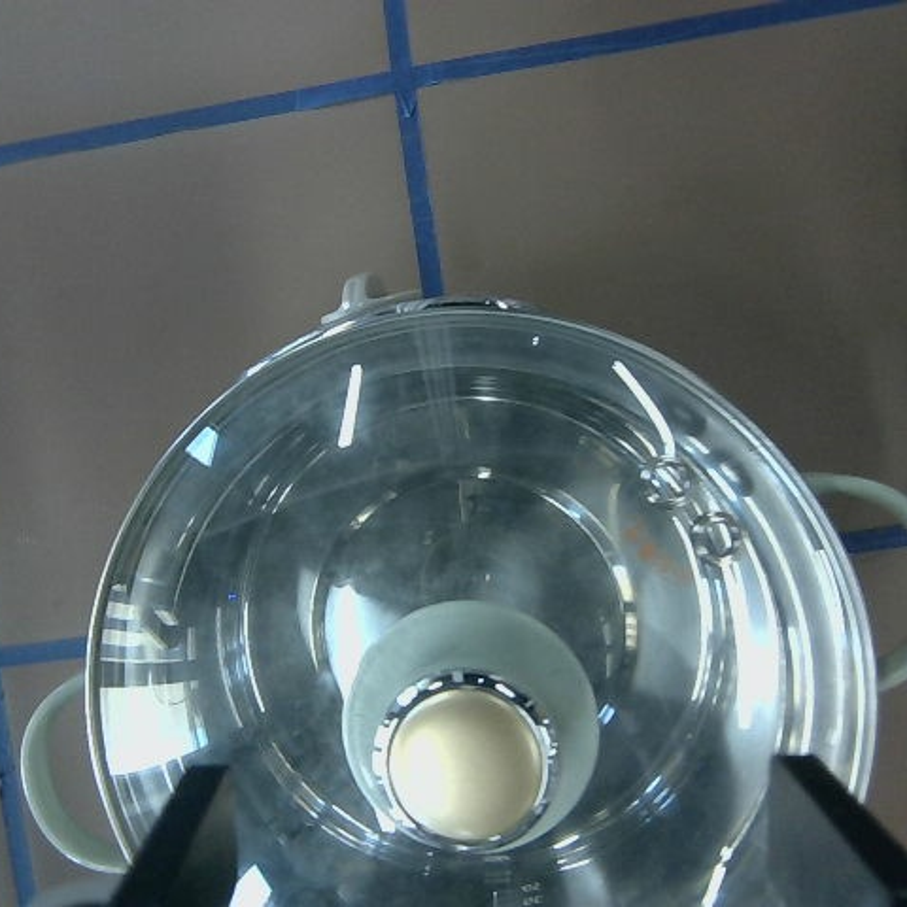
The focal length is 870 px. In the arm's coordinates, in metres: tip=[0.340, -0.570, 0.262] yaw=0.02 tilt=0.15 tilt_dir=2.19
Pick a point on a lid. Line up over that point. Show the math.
Lid: pixel (497, 688)
Going straight down, the gripper lands at: (498, 702)
Offset right in the image: about 0.000 m
Offset up in the image: about 0.003 m
Image right, in the arm's axes = (cos(yaw), sin(yaw)) = (cos(0.02), sin(0.02)) = (1.000, 0.020)
Image up, in the arm's axes = (-sin(yaw), cos(yaw)) = (-0.020, 1.000)
Move = offset right * image right + offset up * image up = 0.000 * (1.000, 0.020) + 0.003 * (-0.020, 1.000) = (0.000, 0.003) m
Goal = tip + move = (0.340, -0.570) + (0.000, 0.003) = (0.340, -0.567) m
Distance to move = sqrt(0.000^2 + 0.003^2) = 0.003 m
Already lined up (within 0.02 m)? 0.003 < 0.02, so yes
